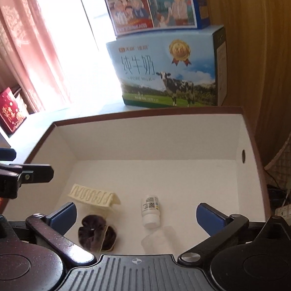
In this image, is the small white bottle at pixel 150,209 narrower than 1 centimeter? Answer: No
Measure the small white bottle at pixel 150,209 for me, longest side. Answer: 5.0 centimeters
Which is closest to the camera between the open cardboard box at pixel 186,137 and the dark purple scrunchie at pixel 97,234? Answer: The dark purple scrunchie
